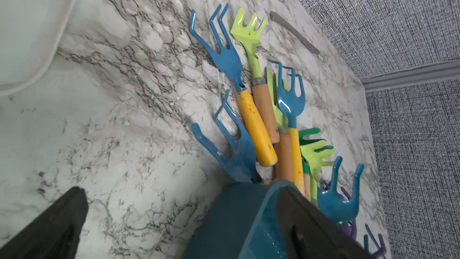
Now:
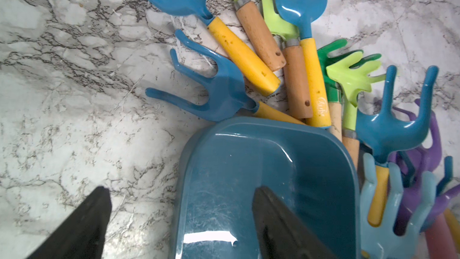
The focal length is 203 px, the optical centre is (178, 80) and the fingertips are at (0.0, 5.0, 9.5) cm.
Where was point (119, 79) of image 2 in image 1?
[176, 110]
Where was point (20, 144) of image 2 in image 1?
[78, 150]
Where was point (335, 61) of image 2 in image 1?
[306, 143]
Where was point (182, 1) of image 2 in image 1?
[227, 63]
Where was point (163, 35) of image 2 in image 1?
[210, 84]
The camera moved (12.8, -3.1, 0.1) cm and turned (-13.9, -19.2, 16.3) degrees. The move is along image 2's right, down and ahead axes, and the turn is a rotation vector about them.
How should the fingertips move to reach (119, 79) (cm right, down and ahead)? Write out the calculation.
Same point in image 1: (176, 110)
Lens distortion: small
Without the rotation = (176, 110) rotated by (13.9, 19.2, -16.3) degrees = (248, 50)
Parallax in x = 248 - 119 = 129 px
Pixels from centre = 248 - 178 = 70 px
Depth = (focal length × move right - pixels from centre × move ahead) / parallax = (203 × 12.8 - 70 × 0.1) / 129 = (2598.4 - 7) / 129 = 2591.4 / 129 = 20.1 cm
Right of the camera = (x - centre x) × depth / focal length = (119 - 178) × 20.1 / 203 = -5.8 cm
Down from the camera = (y - centre y) × depth / focal length = (79 - 80) × 20.1 / 203 = -0.1 cm
Offset = (right, down, depth) - fingertips = (-5.8, -0.1, 20.1) - (0.0, 5.0, 9.5) = (-5.8, -5.1, 10.6) cm
Between the fingers? no
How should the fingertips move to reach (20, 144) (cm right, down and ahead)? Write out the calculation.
Same point in image 1: (78, 150)
Lens distortion: small
Without the rotation = (78, 150) rotated by (13.9, 19.2, -16.3) degrees = (169, 108)
Parallax in x = 169 - 20 = 149 px
Pixels from centre = 169 - 178 = -9 px
Depth = (focal length × move right - pixels from centre × move ahead) / parallax = (203 × 12.8 - (-9) × 0.1) / 149 = (2598.4 - (-0.9)) / 149 = 2599.3 / 149 = 17.4 cm
Right of the camera ≈ -13.6 cm
Down from the camera ≈ 5.1 cm
Offset = (right, down, depth) - fingertips = (-13.6, 5.1, 17.4) - (0.0, 5.0, 9.5) = (-13.6, 0.1, 7.9) cm
Between the fingers? no
